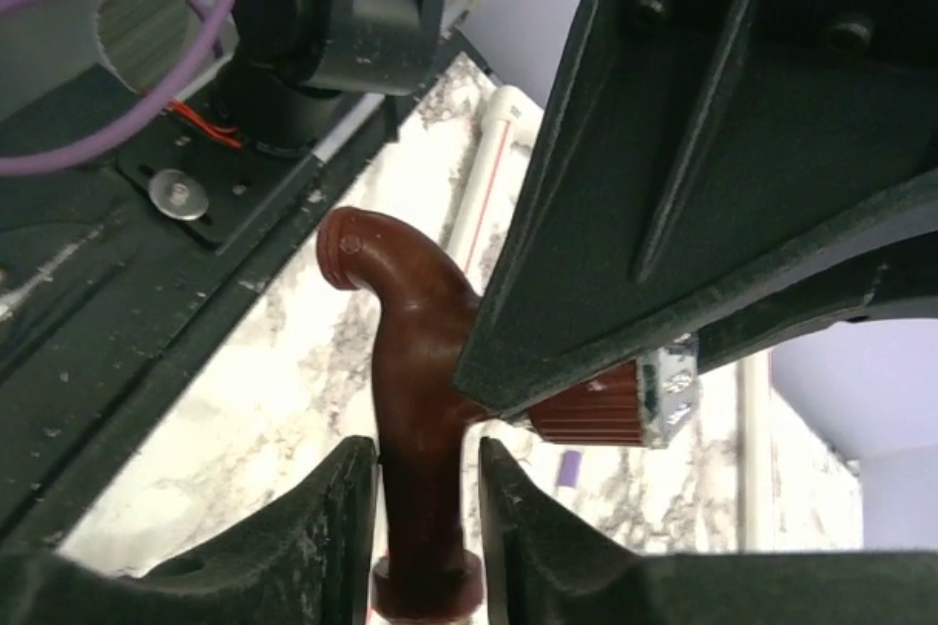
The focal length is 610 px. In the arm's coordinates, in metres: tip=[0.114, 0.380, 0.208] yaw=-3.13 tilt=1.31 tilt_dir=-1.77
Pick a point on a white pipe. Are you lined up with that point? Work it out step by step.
White pipe: pixel (511, 122)
Spot straight below the gripper: (425, 454)
Error right in the image ≈ 0.193 m
Error up in the image ≈ 0.336 m
Image right, in the arm's axes = (cos(yaw), sin(yaw)) = (cos(-3.13), sin(-3.13)) = (-1.000, -0.012)
Image up, in the arm's axes = (-sin(yaw), cos(yaw)) = (0.012, -1.000)
Move = error right × image right + error up × image up = 0.193 × (-1.000, -0.012) + 0.336 × (0.012, -1.000) = (-0.189, -0.338) m
New position = tip + move = (0.114, 0.380) + (-0.189, -0.338) = (-0.075, 0.042) m
Distance to move = √((-0.189)² + (-0.338)²) = 0.387 m
Lined up (within 0.02 m)? 0.387 ≥ 0.02, so no
